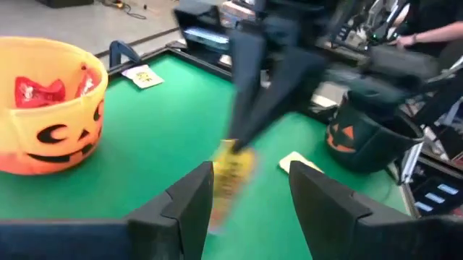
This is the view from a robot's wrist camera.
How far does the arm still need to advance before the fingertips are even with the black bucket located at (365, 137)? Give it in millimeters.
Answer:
The black bucket located at (365, 137) is 338 mm ahead.
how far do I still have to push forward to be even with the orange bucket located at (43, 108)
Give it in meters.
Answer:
It's 0.139 m.
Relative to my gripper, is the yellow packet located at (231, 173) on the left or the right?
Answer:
Left.
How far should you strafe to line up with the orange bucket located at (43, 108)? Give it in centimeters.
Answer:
20.9 cm to the left to line up with the orange bucket located at (43, 108).
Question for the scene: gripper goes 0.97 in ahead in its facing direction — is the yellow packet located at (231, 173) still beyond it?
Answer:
Yes.
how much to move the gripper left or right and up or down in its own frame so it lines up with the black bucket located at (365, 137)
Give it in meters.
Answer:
Aligning the claw with the black bucket located at (365, 137) in gripper coordinates takes 0.253 m to the right and 0.114 m down.
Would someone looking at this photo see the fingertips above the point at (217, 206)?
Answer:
Yes.
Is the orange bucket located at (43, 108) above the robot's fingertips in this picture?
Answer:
Yes.
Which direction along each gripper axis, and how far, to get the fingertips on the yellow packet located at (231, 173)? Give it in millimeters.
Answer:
In the tool frame, the offset from the fingertips to the yellow packet located at (231, 173) is 11 mm to the left, 24 mm down and 41 mm forward.
